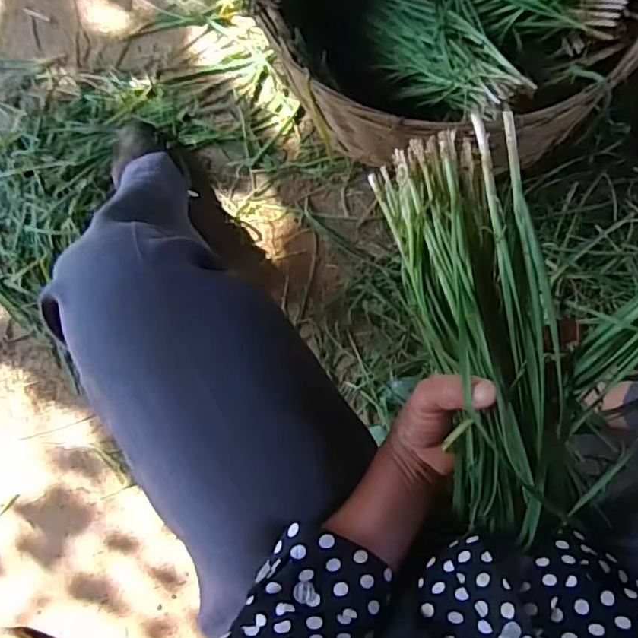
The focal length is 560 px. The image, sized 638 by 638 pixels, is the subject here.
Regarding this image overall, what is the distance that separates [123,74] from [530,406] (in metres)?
0.773

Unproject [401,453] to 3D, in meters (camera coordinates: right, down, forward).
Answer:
(0.065, 0.105, 0.418)

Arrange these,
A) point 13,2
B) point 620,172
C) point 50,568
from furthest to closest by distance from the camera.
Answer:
point 13,2, point 50,568, point 620,172

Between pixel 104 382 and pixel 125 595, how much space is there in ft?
1.902

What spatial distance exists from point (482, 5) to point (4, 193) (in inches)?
26.76

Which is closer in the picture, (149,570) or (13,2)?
(149,570)

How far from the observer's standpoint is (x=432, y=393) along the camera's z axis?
388 millimetres

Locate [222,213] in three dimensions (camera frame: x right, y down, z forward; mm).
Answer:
(-131, -146, 857)

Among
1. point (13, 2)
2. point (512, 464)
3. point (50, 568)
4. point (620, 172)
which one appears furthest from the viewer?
point (13, 2)

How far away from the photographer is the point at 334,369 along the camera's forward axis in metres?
0.808

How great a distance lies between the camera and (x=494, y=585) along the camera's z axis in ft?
1.115

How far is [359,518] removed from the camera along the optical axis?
1.311 ft

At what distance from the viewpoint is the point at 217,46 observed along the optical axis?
87.2cm

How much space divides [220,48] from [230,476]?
0.685 metres

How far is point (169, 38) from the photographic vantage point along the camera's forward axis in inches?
34.76

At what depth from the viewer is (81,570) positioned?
0.826m

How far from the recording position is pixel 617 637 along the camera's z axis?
30.7cm

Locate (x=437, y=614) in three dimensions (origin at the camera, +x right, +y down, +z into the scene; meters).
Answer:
(0.079, 0.198, 0.348)

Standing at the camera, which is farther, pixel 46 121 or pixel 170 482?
pixel 46 121

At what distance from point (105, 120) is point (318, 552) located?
71.9cm

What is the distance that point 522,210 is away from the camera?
1.147ft

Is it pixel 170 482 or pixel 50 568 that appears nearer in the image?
pixel 170 482

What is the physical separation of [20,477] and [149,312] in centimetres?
61.4
